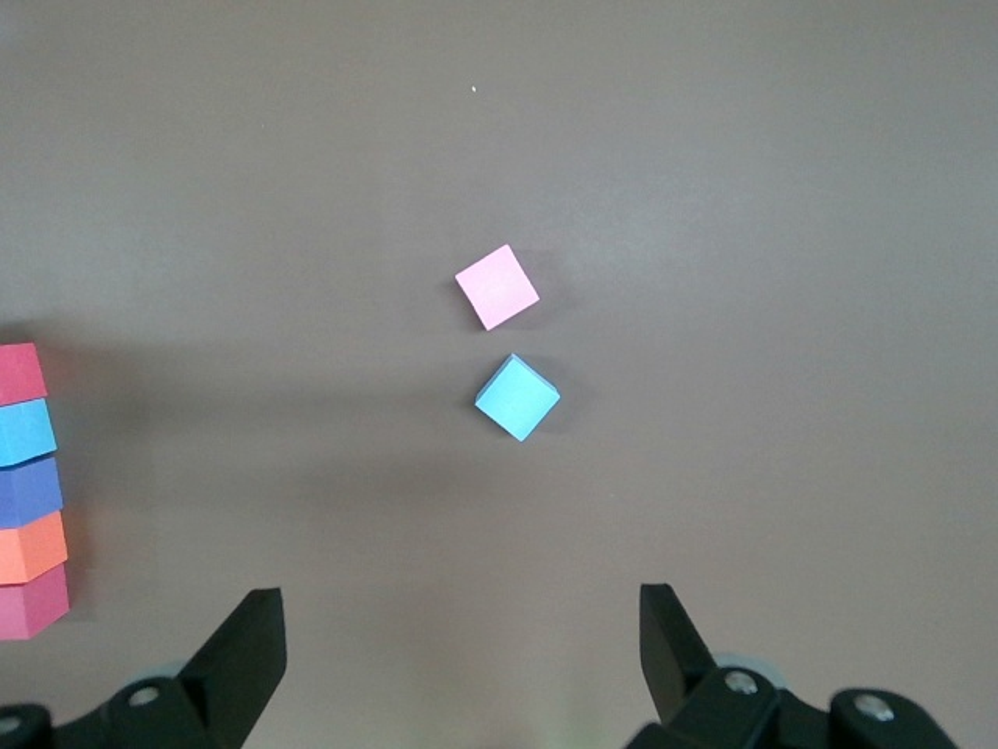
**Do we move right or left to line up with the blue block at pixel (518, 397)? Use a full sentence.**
The side of the gripper that the blue block at pixel (518, 397) is on is the right.

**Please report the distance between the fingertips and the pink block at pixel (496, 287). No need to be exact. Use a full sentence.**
The Euclidean distance from the gripper fingertips to the pink block at pixel (496, 287) is 17 inches.

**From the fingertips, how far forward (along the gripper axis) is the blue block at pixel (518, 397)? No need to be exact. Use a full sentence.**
Ignoring sideways offset, the blue block at pixel (518, 397) is ahead of the fingertips along the gripper's axis by 17 inches.

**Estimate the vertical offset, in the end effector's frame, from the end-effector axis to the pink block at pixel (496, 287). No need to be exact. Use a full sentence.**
The up/down move of the end effector in its own frame that lines it up with the pink block at pixel (496, 287) is 4 inches up.

